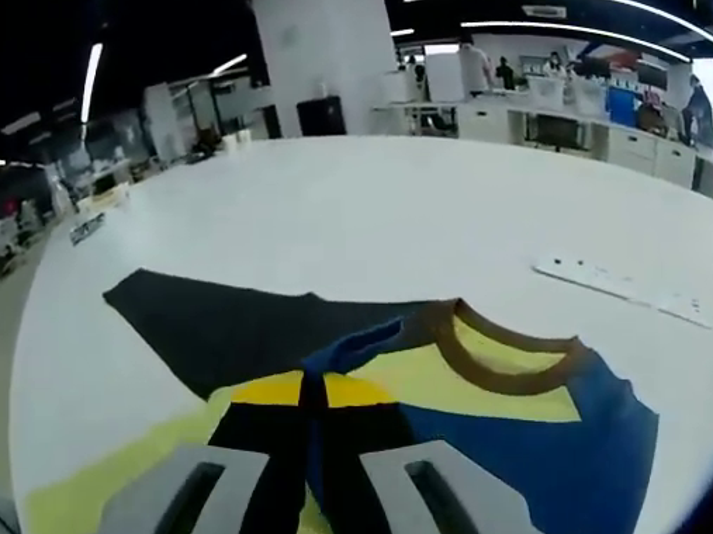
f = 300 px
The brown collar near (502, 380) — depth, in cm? It's about 19.1cm away.
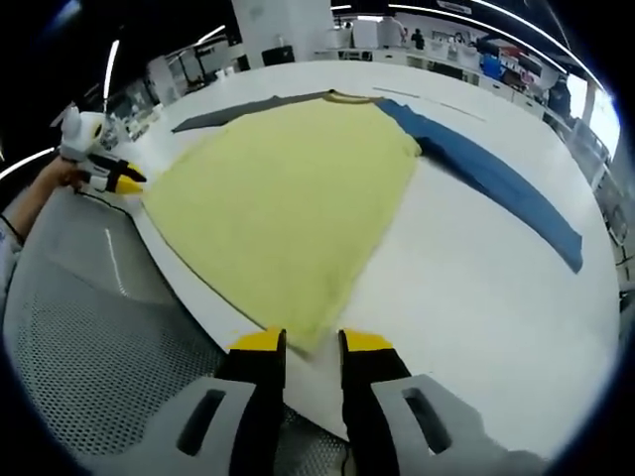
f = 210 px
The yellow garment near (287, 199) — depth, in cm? It's about 20.0cm away.
